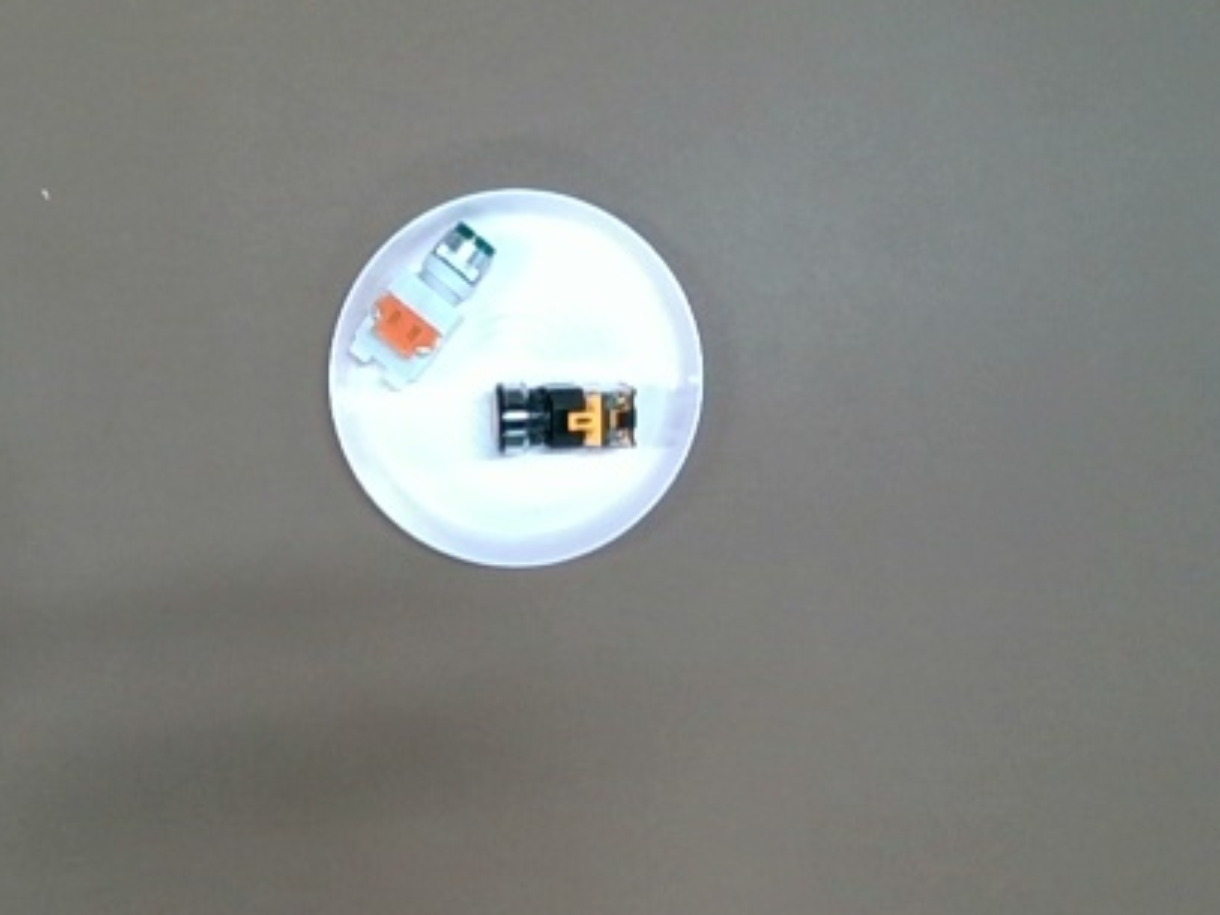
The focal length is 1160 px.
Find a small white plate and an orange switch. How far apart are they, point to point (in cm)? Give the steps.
Small white plate: pixel (527, 506), depth ~ 59.5 cm
Orange switch: pixel (569, 414), depth ~ 55.3 cm
Gap across the image ~ 4.7 cm
Depth gap = 59.5 - 55.3 = 4.2 cm
Straight-line distance = sqrt(gap across the image**2 + depth gap**2) = sqrt(4.7**2 + 4.2**2) = 6.3 cm
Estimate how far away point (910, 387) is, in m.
0.58
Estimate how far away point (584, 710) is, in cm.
60.9
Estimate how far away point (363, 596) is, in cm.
60.6
